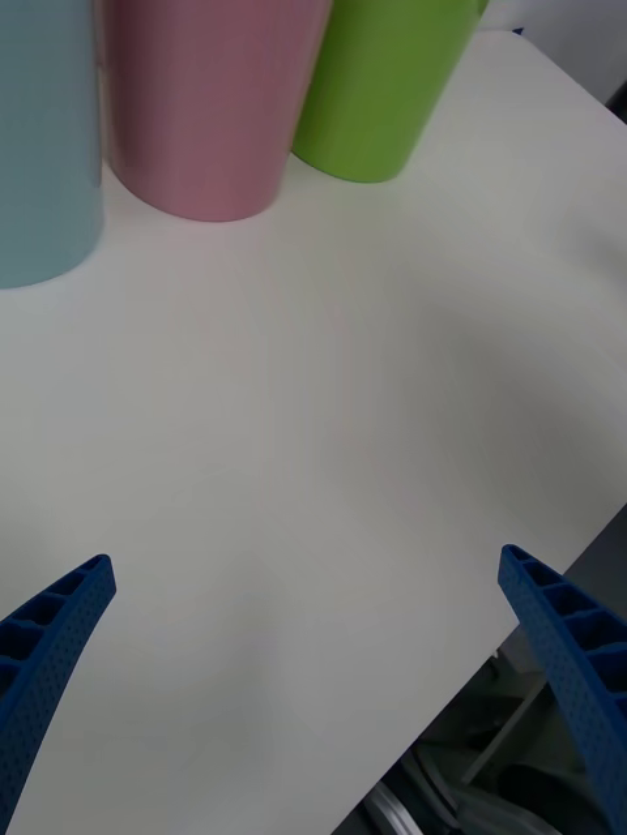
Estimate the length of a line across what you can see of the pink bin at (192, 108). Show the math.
Actual size: about 13.6 cm
Edges: (110, 110), (299, 110)
Size in the image = 299 - 110 = 189 px
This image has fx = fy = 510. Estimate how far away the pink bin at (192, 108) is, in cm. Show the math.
Depth = focal length * actual size / size in the image = 510 * 13.6 / 189 = 36.7 cm
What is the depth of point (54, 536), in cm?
26.6
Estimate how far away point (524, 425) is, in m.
0.387
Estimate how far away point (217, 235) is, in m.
0.412
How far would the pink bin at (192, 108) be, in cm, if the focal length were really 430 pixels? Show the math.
Depth = focal length * actual size / size in the image = 430 * 13.6 / 189 = 30.9 cm
